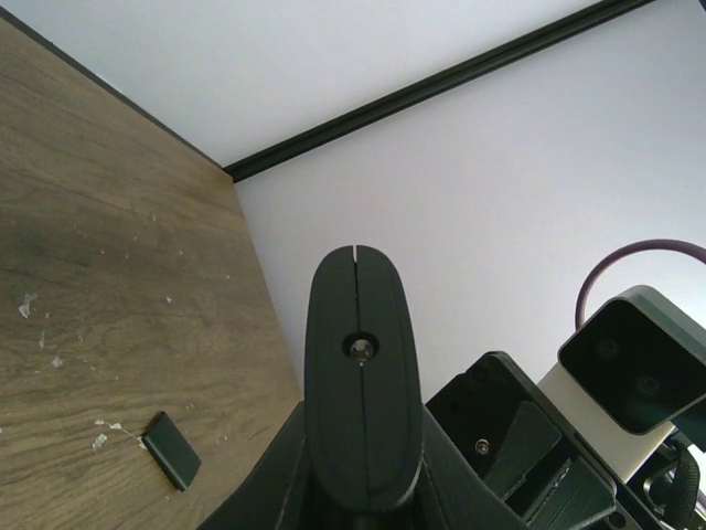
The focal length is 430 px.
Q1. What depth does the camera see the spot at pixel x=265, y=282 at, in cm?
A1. 79.6 cm

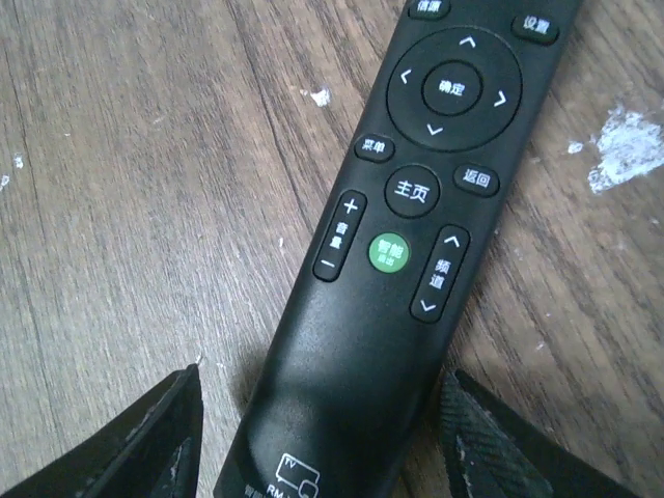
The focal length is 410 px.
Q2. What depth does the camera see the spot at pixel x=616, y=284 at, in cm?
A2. 9.2 cm

